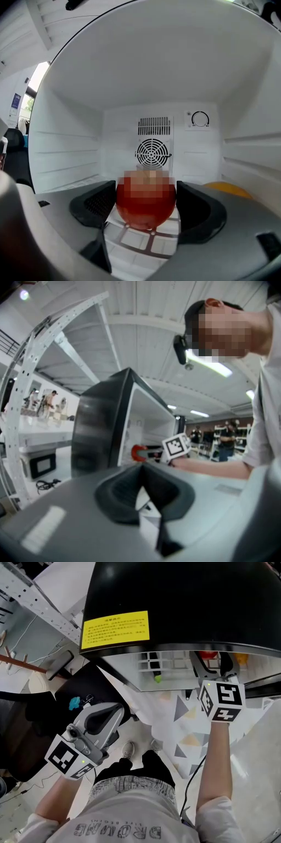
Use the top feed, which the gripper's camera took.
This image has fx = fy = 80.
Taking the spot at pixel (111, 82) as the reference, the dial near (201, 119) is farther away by 35 millimetres.
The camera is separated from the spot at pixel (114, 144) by 254 millimetres.
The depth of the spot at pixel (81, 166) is 197 millimetres.
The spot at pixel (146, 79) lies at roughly 129 millimetres from the camera.
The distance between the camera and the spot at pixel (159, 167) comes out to 197 millimetres.
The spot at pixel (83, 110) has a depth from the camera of 198 millimetres.
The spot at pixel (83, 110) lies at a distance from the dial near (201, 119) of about 309 millimetres.
